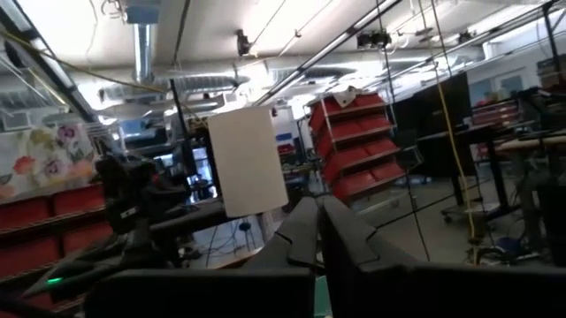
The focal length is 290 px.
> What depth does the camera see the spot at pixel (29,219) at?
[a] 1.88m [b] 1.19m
[a] 1.88m
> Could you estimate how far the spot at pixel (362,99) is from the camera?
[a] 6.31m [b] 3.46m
[b] 3.46m
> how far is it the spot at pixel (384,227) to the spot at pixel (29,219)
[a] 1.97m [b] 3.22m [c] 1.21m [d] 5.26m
[b] 3.22m
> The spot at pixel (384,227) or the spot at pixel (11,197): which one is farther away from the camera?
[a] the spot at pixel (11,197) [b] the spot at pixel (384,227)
[b] the spot at pixel (384,227)
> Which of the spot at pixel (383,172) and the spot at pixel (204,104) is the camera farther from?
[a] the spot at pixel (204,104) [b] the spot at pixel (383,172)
[a] the spot at pixel (204,104)
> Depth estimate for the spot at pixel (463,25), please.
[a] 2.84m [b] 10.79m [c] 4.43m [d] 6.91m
[c] 4.43m
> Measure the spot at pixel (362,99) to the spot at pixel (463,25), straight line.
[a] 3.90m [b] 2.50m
[b] 2.50m
